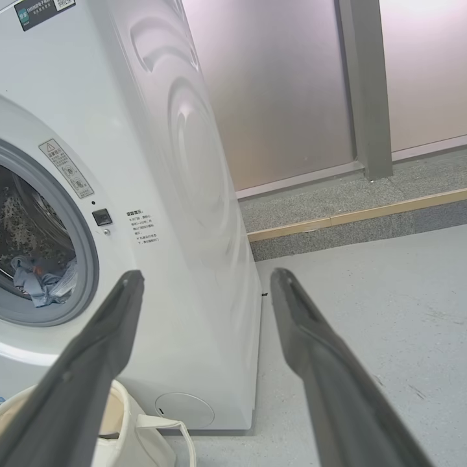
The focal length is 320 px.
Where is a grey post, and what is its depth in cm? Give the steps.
Position in the image: (369, 63)
Edge pixels: (347, 90), (386, 85)
Span in the image = √((386 − 347)² + (90 − 85)²) = 39 px
Physical span ≈ 13.0 cm
Distance from the camera = focal length × physical span ÷ span in the image = 320 × 13.0 ÷ 39 = 106.7 cm
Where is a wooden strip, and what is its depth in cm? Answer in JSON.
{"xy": [395, 208], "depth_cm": 98.8}
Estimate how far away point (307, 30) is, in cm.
110.4
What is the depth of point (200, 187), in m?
0.55
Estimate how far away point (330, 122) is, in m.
1.24
